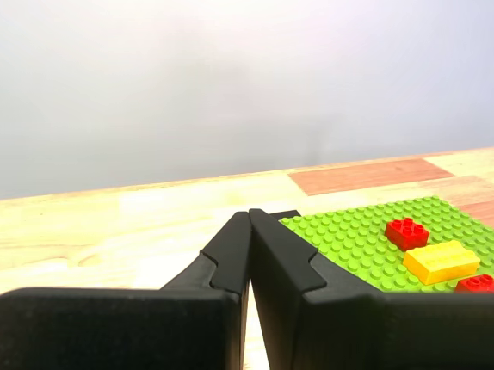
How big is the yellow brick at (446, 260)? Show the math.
True size ≈ 6.8 cm
Opposite edges: (407, 269), (475, 254)
Size in pixels = sqrt((475 - 407)^2 + (269 - 254)^2) = 70 px
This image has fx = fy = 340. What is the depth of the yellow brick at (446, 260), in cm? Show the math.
Depth = focal length * true size / size in pixels = 340 * 6.8 / 70 = 33.0 cm
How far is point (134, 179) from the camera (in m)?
1.076
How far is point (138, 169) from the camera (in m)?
1.069
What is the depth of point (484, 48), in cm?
123.0
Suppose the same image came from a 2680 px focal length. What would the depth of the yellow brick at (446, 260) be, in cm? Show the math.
Depth = focal length * true size / size in pixels = 2680 * 6.8 / 70 = 260.3 cm
